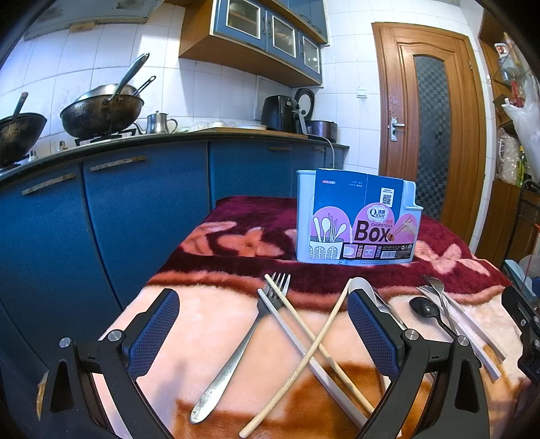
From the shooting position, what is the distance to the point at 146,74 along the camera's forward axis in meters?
0.690

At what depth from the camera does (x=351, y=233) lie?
24.6 centimetres

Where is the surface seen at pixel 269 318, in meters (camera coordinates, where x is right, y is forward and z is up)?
(0.004, 0.176, -0.078)

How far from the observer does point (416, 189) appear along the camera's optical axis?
47.07 inches

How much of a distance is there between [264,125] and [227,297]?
4.047ft

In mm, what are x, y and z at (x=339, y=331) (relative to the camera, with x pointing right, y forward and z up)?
(64, 158, -87)

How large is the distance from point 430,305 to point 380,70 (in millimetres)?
1681

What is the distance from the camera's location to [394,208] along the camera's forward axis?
23.4 cm

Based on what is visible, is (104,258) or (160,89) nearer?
(104,258)

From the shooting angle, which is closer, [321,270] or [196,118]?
[321,270]

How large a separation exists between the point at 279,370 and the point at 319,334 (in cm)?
4.4

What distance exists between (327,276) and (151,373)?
0.676ft

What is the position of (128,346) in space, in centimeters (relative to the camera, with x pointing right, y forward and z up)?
(-5.2, 5.7, -4.4)

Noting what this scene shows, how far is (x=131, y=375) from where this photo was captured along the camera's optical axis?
5.1 centimetres

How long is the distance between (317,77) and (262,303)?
1.730 m

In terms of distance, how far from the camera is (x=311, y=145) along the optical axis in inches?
41.60

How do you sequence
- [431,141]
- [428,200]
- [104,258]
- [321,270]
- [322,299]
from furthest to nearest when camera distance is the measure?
[428,200] > [431,141] > [104,258] > [321,270] > [322,299]

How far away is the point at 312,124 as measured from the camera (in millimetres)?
1328

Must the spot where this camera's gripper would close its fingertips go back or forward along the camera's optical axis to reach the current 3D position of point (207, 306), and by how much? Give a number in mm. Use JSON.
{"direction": "forward", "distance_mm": 57}

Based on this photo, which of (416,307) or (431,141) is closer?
(416,307)

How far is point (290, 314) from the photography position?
181mm

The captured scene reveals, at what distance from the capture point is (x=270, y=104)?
3.692ft

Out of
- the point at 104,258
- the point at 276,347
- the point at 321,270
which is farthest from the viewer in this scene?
the point at 104,258

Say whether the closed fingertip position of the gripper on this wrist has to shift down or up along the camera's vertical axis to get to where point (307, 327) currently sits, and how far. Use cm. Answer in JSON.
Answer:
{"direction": "down", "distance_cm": 4.9}

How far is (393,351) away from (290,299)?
0.145 meters

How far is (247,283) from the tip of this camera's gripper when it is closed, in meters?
0.095

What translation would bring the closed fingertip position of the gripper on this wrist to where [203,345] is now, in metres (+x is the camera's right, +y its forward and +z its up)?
(-0.050, 0.014, -0.057)
